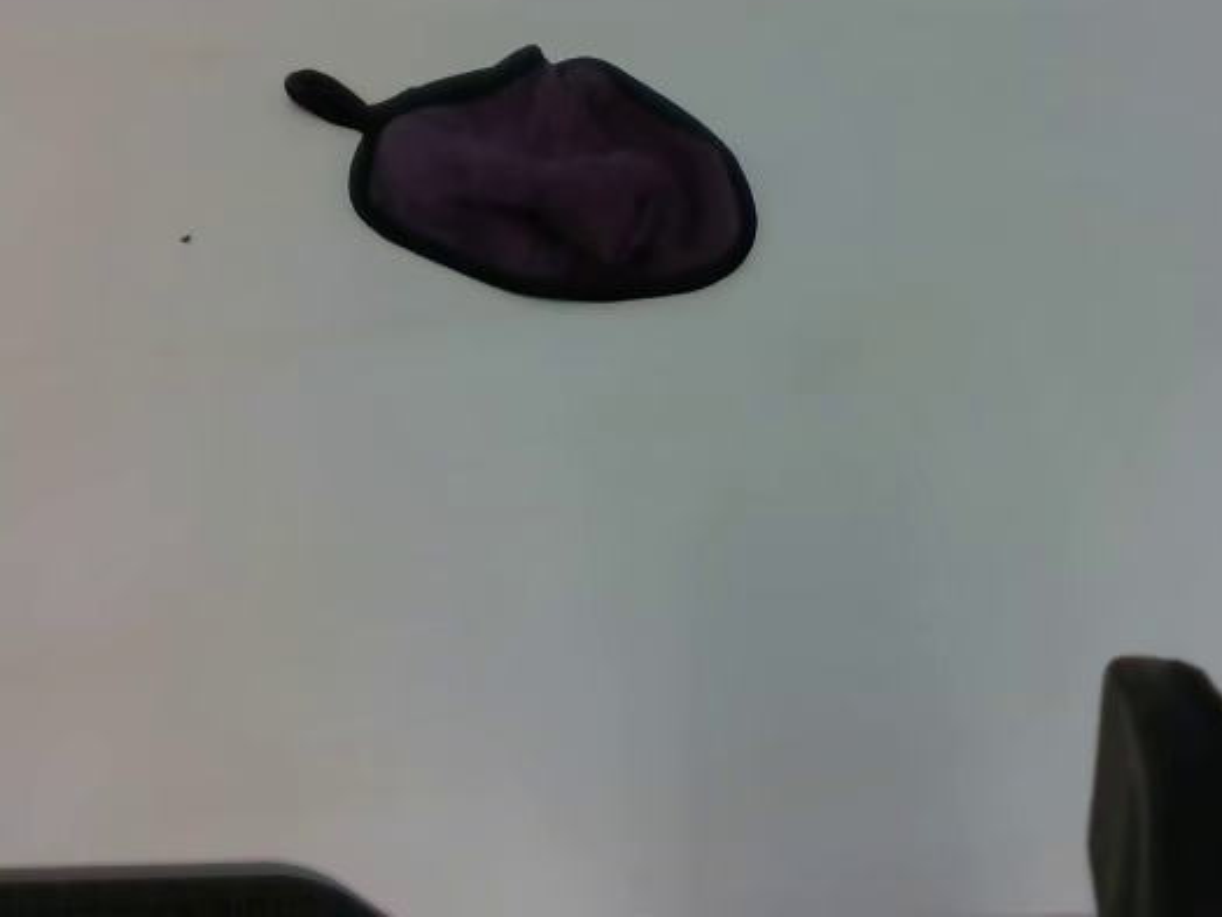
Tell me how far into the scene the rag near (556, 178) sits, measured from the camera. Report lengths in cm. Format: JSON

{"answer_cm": 56.8}

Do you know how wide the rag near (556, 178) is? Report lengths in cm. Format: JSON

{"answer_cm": 15.7}

